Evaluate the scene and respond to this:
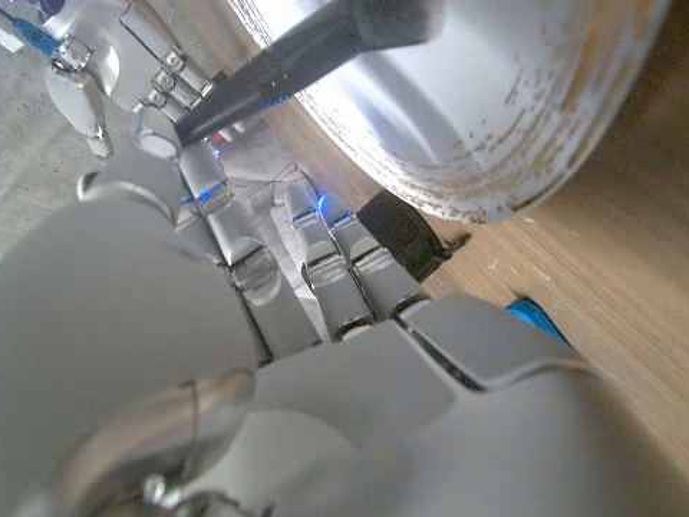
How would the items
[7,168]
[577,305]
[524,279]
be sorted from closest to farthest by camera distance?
[577,305] < [524,279] < [7,168]

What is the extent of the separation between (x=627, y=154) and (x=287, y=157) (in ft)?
2.414

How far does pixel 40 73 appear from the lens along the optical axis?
0.601 m

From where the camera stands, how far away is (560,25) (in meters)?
0.067

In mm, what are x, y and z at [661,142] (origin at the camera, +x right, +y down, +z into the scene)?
(67, -23, 81)

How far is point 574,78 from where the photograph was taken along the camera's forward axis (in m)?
0.068

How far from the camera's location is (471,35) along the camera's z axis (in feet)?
0.301

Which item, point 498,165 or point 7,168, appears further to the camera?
point 7,168

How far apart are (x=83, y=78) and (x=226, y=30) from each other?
200mm

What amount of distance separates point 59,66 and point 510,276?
1.279 feet

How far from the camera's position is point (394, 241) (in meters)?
0.258

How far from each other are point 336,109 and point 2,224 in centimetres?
105.7

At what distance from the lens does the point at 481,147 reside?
11.8 cm

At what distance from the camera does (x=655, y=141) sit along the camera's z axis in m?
0.081

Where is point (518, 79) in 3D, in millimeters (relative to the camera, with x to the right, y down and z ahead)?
(41, -40, 86)

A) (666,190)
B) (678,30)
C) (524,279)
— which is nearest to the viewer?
(678,30)

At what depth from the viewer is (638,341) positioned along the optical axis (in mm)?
141

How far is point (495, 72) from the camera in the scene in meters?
0.093

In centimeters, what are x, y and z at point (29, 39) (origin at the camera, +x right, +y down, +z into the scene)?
(-25.9, -16.6, 23.2)

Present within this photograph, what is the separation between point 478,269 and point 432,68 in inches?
5.88

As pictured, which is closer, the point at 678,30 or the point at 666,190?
the point at 678,30

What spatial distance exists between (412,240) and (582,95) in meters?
0.188

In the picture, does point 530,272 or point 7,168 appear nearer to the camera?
point 530,272
